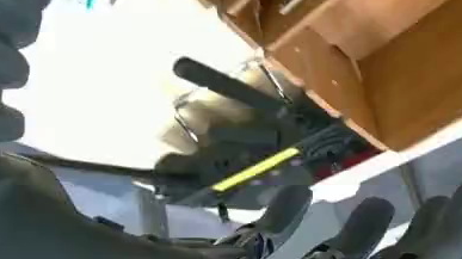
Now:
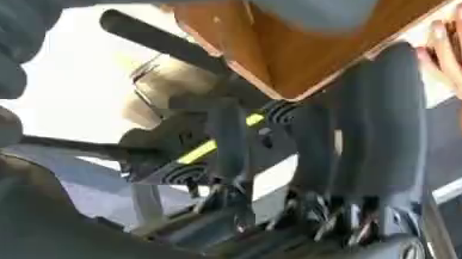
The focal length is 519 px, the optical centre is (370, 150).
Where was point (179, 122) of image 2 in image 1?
[216, 149]
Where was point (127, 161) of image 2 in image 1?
[163, 185]
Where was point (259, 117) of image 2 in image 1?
[295, 150]
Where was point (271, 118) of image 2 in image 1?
[306, 152]
